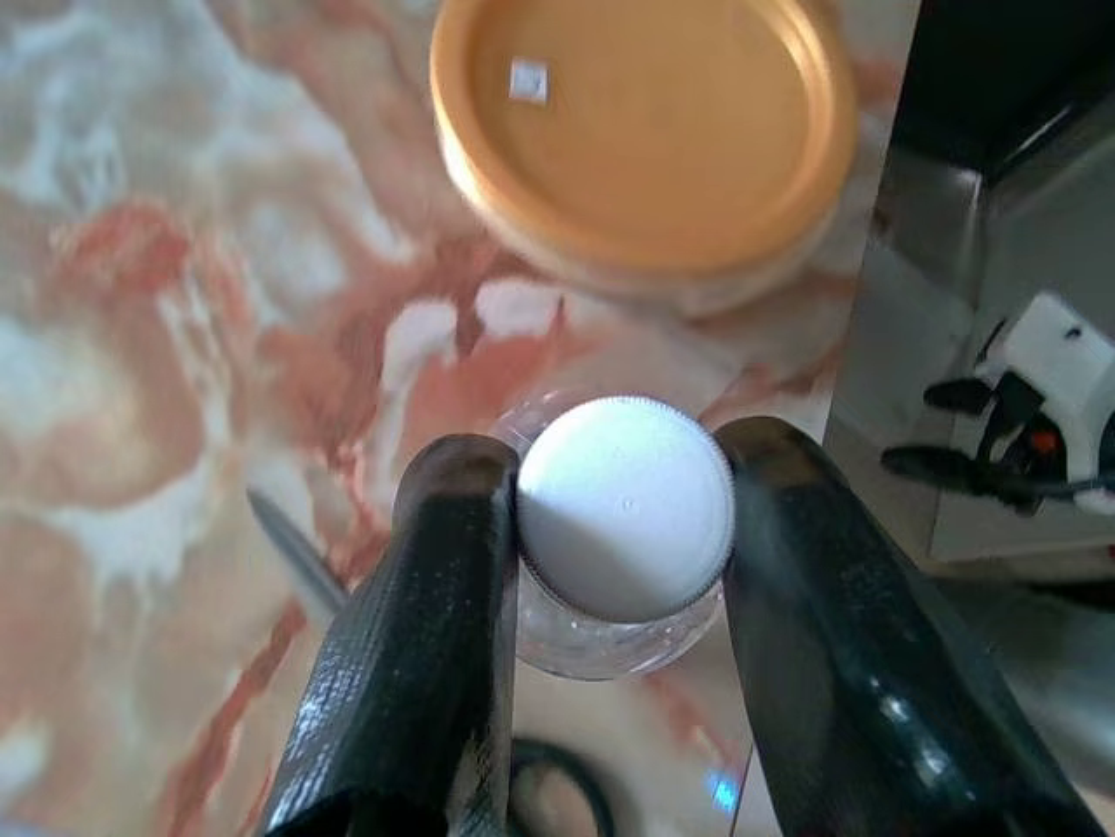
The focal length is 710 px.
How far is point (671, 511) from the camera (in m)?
0.083
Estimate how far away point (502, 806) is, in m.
0.067
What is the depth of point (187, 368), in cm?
23.8
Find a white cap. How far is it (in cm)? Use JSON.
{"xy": [624, 480], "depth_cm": 8.4}
